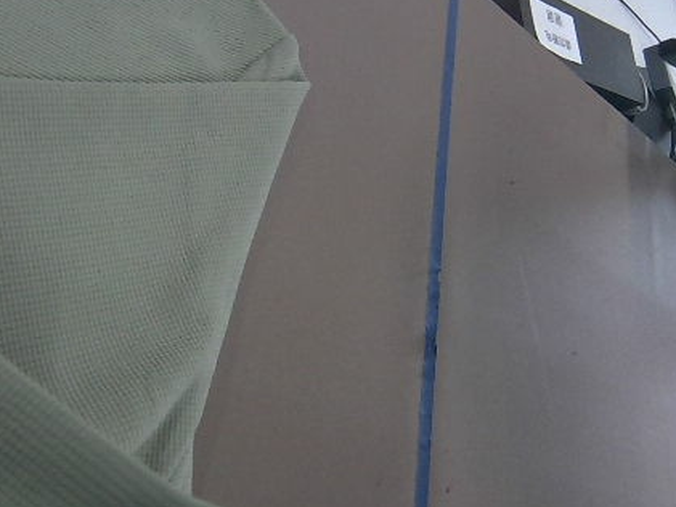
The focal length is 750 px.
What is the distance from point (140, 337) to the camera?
0.927ft

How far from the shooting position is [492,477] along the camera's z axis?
43.7 cm

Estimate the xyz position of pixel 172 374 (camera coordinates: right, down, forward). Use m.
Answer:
(-0.065, 0.047, 0.288)

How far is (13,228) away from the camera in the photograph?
258 millimetres

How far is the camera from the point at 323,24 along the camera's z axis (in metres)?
0.411

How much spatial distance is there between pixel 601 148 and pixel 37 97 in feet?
1.604

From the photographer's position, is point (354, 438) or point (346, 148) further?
point (346, 148)

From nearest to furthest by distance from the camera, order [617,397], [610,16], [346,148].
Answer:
[346,148] → [617,397] → [610,16]

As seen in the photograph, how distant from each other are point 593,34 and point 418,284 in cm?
46.3

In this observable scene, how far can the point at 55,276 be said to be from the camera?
0.266 m

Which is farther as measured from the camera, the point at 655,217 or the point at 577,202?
the point at 655,217

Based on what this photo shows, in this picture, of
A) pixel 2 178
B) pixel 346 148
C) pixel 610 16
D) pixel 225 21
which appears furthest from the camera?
pixel 610 16

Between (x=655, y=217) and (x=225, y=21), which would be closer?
(x=225, y=21)

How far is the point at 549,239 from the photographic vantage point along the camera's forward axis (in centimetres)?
54.1

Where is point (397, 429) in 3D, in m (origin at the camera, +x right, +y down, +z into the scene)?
(0.030, 0.090, 0.387)

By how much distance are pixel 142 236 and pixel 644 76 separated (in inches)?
32.25

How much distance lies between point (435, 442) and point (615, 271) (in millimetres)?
272

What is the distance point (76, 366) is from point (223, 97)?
140mm

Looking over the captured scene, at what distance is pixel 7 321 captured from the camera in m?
0.249

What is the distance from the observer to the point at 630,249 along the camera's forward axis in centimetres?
63.4

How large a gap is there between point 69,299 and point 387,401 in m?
0.181

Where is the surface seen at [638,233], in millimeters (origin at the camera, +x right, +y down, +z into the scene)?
(251, -17, 651)

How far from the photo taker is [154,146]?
1.009 ft
